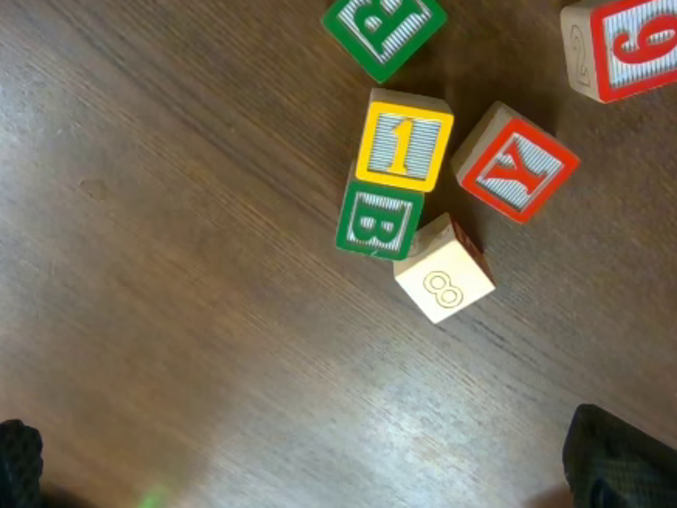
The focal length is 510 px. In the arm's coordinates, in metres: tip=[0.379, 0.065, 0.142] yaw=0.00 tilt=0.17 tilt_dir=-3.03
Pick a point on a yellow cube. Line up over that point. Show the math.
Yellow cube: at (408, 120)
Spot straight below the gripper: (336, 216)
Gap right in the image ≈ 0.024 m
Gap up in the image ≈ 0.039 m
Image right, in the arm's axes = (cos(yaw), sin(yaw)) = (cos(0.00), sin(0.00)) = (1.000, 0.000)
Image up, in the arm's axes = (-sin(yaw), cos(yaw)) = (0.000, 1.000)
Move = gap right * image right + gap up * image up = 0.024 * (1.000, 0.000) + 0.039 * (0.000, 1.000) = (0.024, 0.039) m
Target = tip + move = (0.379, 0.065) + (0.024, 0.039) = (0.403, 0.104) m
Distance to move = sqrt(0.024^2 + 0.039^2) = 0.046 m
Already lined up (within 0.02 m)? 0.046 >= 0.02, so no
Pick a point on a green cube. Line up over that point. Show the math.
Green cube: at (381, 208)
Spot straight below the gripper: (336, 216)
Gap right in the image ≈ 0.018 m
Gap up in the image ≈ 0.005 m
Image right, in the arm's axes = (cos(yaw), sin(yaw)) = (cos(0.00), sin(0.00)) = (1.000, 0.000)
Image up, in the arm's axes = (-sin(yaw), cos(yaw)) = (0.000, 1.000)
Move = gap right * image right + gap up * image up = 0.018 * (1.000, 0.000) + 0.005 * (0.000, 1.000) = (0.018, 0.005) m
Target = tip + move = (0.379, 0.065) + (0.018, 0.005) = (0.397, 0.070) m
Distance to move = sqrt(0.018^2 + 0.005^2) = 0.019 m
Already lined up (within 0.02 m)? 0.019 < 0.02, so yes
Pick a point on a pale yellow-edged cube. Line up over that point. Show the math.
Pale yellow-edged cube: at (443, 276)
Spot straight below the gripper: (336, 216)
Gap right in the image ≈ 0.046 m
Gap up in the image ≈ -0.023 m
Image right, in the arm's axes = (cos(yaw), sin(yaw)) = (cos(0.00), sin(0.00)) = (1.000, 0.000)
Image up, in the arm's axes = (-sin(yaw), cos(yaw)) = (0.000, 1.000)
Move = gap right * image right + gap up * image up = 0.046 * (1.000, 0.000) + (-0.023) * (0.000, 1.000) = (0.046, -0.023) m
Target = tip + move = (0.379, 0.065) + (0.046, -0.023) = (0.425, 0.042) m
Distance to move = sqrt(0.046^2 + (-0.023)^2) = 0.051 m
Already lined up (within 0.02 m)? 0.051 >= 0.02, so no
